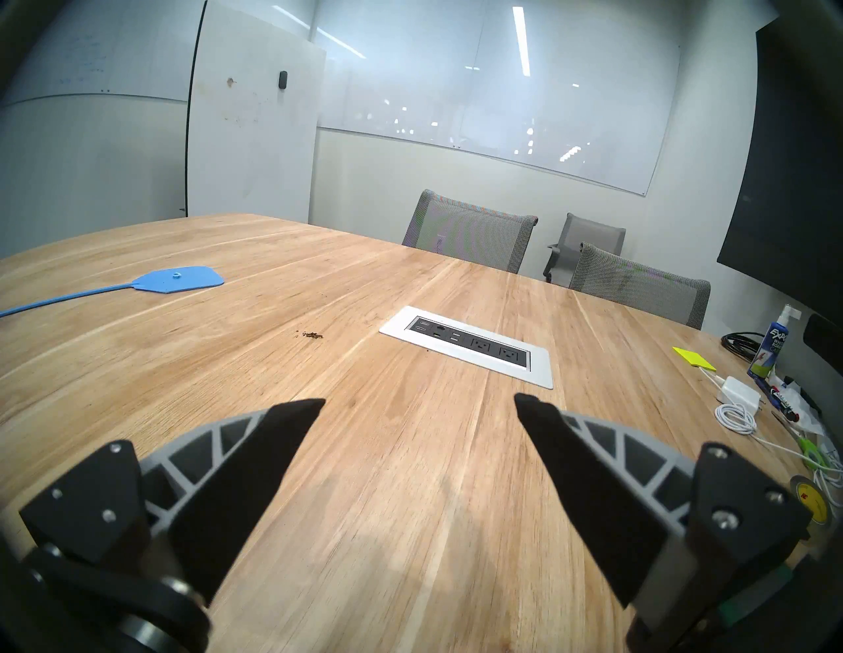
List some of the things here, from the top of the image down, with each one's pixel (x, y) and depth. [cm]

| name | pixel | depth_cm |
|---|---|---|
| whiteboard | [594, 103] | 206.8 |
| whiteboard | [254, 104] | 197.3 |
| gray mesh chair | [439, 224] | 118.0 |
| gray mesh chair | [563, 259] | 231.8 |
| gray mesh chair | [598, 272] | 96.2 |
| blue fly swatter | [168, 280] | 46.8 |
| power outlet panel | [509, 353] | 46.9 |

